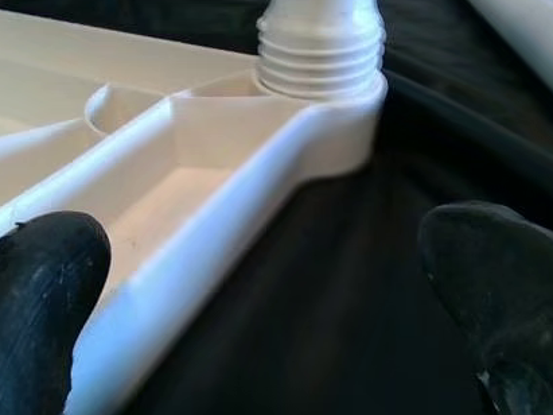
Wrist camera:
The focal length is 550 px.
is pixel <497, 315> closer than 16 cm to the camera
yes
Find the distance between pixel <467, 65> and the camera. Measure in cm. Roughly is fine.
32 cm
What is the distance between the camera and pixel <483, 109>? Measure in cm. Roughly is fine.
27 cm
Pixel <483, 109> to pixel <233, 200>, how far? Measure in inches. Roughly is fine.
6 in
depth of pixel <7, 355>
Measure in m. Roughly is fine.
0.06 m
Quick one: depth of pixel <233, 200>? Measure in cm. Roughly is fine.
18 cm
